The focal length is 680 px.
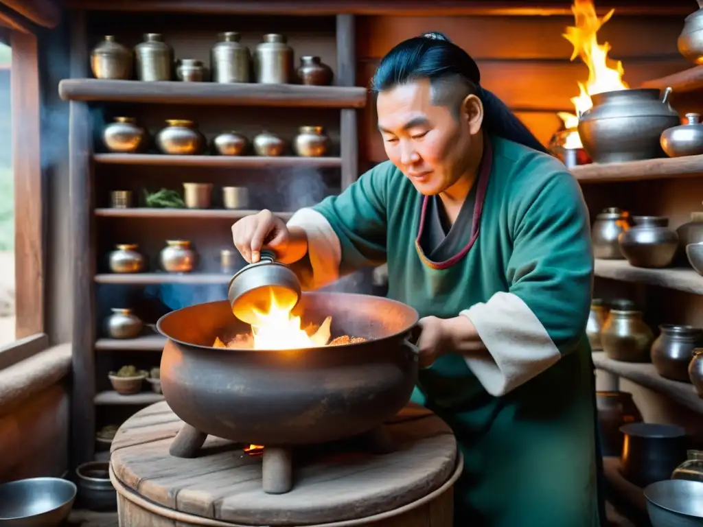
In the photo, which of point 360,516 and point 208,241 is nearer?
point 360,516

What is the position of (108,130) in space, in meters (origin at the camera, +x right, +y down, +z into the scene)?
(-1.30, -0.71, 3.61)

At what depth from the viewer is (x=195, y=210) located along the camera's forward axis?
3.67m

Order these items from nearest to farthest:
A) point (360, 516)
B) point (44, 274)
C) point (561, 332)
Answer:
point (360, 516) → point (561, 332) → point (44, 274)

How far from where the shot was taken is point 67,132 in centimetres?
383

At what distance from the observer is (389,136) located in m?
1.62

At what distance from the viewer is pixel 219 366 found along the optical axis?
1.25m

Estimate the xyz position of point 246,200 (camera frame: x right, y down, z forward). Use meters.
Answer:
(-0.59, -0.35, 3.77)

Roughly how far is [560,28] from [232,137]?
78.6 inches

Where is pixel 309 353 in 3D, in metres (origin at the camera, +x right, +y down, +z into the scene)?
(-0.08, 0.17, 1.24)

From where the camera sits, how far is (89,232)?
11.9ft

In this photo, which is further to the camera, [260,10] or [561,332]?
[260,10]

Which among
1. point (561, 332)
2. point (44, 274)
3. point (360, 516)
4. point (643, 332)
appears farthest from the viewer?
point (44, 274)

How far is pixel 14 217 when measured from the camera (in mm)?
3689

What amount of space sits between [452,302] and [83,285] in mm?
2519

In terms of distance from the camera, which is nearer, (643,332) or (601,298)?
(643,332)

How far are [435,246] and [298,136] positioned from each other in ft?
6.76

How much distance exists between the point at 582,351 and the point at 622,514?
162 cm

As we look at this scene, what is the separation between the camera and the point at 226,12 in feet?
12.1

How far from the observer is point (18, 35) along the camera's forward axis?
3572 millimetres

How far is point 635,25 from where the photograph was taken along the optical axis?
3.92 m

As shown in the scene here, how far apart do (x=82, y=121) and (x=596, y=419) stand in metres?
2.93

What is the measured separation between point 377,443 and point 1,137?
312 centimetres
